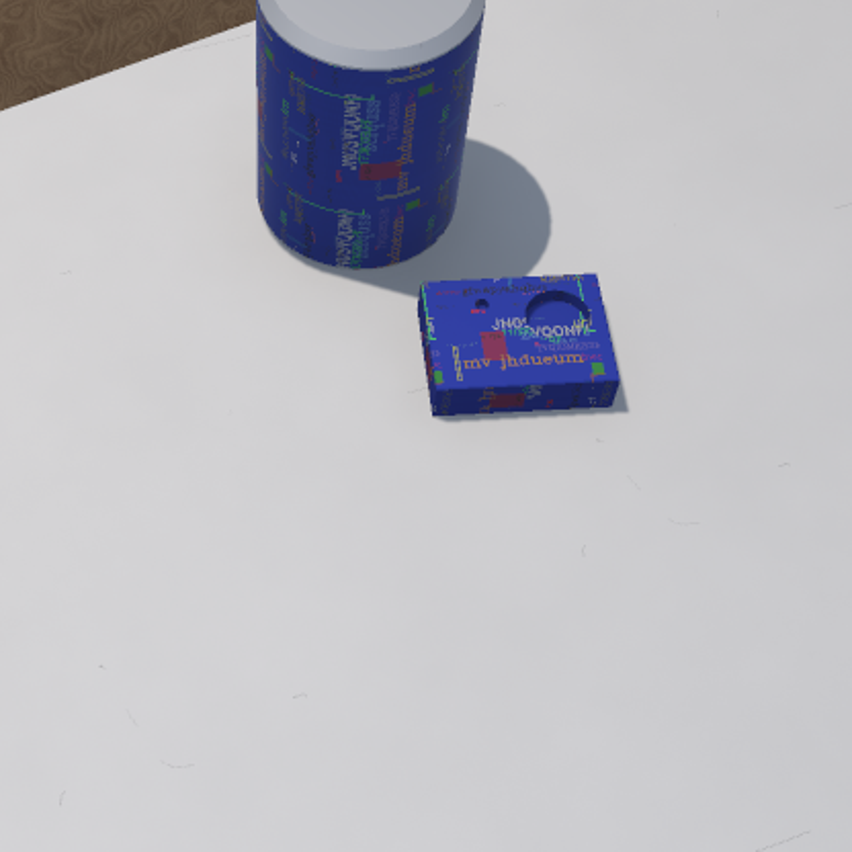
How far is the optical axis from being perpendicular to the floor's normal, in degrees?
57°
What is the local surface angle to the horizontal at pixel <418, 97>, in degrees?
90°
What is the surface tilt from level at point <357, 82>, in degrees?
90°
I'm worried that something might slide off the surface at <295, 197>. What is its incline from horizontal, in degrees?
90°
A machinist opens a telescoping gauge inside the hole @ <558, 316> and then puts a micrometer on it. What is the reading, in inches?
0.9 in
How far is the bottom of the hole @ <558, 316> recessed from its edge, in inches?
0.2 in
